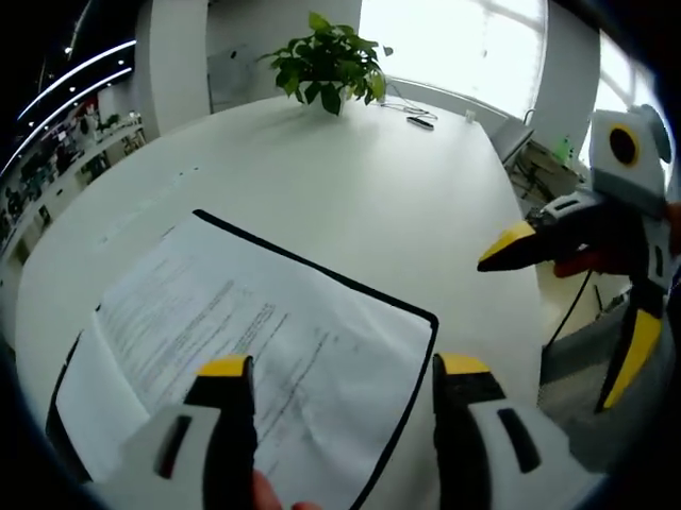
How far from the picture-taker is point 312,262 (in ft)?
0.689

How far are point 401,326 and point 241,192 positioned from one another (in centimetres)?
26.9

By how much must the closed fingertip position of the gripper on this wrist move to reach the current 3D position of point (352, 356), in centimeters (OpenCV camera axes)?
(0.3, 1.0, 2.6)

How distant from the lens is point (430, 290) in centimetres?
19.9

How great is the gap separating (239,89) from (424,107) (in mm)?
2488

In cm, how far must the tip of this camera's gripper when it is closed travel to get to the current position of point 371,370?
3.1

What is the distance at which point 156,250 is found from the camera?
196 mm

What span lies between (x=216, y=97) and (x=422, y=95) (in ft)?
9.184

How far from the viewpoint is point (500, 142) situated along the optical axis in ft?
2.207

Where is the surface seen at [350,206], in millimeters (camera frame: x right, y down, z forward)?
(9, -61, 278)

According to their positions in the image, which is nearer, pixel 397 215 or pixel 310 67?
pixel 397 215

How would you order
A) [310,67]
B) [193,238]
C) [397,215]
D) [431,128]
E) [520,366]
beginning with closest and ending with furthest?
[520,366]
[193,238]
[397,215]
[310,67]
[431,128]

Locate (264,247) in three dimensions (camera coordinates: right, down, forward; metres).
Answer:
(-0.080, -0.009, 0.219)

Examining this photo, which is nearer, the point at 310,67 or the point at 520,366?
the point at 520,366

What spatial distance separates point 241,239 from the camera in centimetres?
21.6

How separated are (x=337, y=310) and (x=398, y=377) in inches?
2.64

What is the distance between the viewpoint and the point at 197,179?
0.317 metres

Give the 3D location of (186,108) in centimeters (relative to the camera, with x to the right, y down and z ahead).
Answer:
(-178.7, -167.3, 166.8)

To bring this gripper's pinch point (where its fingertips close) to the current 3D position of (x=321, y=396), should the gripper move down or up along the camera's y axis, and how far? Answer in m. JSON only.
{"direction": "down", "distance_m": 0.032}

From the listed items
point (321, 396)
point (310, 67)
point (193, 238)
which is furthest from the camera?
point (310, 67)

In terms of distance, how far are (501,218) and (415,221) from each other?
0.180 meters

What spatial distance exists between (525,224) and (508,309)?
11.9 centimetres

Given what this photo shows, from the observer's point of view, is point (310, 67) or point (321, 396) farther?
point (310, 67)

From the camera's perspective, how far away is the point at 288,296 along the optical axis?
173 millimetres

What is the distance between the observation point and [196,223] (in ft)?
0.759

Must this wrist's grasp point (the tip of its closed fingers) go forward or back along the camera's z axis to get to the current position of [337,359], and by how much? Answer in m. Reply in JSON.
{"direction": "forward", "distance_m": 0.024}

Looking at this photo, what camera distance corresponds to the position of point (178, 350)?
128 mm
